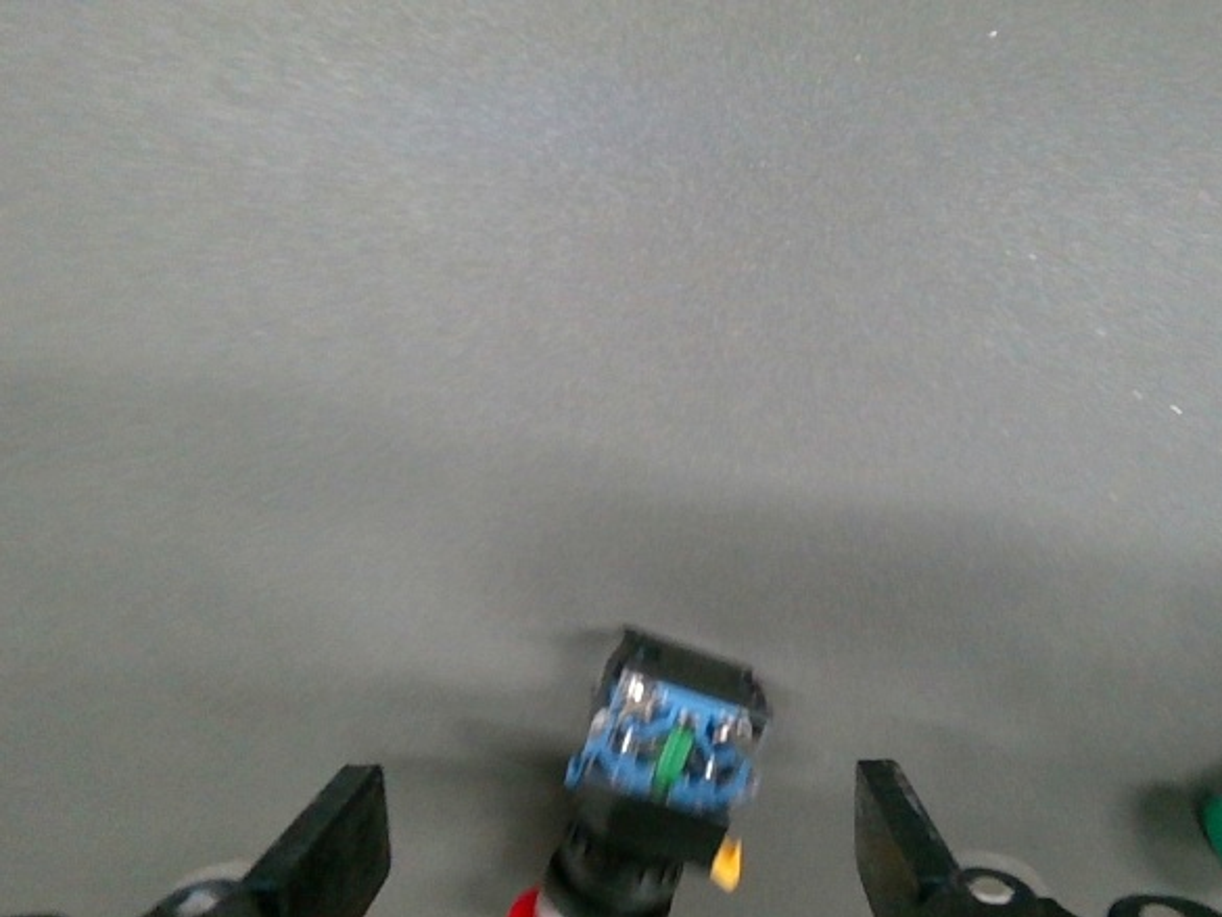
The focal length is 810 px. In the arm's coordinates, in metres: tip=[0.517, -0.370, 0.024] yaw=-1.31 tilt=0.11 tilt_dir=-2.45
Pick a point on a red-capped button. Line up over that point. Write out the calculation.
Red-capped button: at (642, 807)
Going straight down, the gripper lands at: (624, 811)
Offset right in the picture ≈ 0.003 m
Offset up in the picture ≈ 0.000 m
Picture right, in the arm's axes = (cos(yaw), sin(yaw)) = (cos(-1.31), sin(-1.31)) = (0.258, -0.966)
Picture up, in the arm's axes = (-sin(yaw), cos(yaw)) = (0.966, 0.258)
Move = offset right × picture right + offset up × picture up = 0.003 × (0.258, -0.966) + 0.000 × (0.966, 0.258) = (0.001, -0.003) m
New position = tip + move = (0.517, -0.370) + (0.001, -0.003) = (0.518, -0.373) m
Distance to move = √(0.001² + (-0.003)²) = 0.003 m
Already lined up (within 0.02 m)? 0.003 < 0.02, so yes
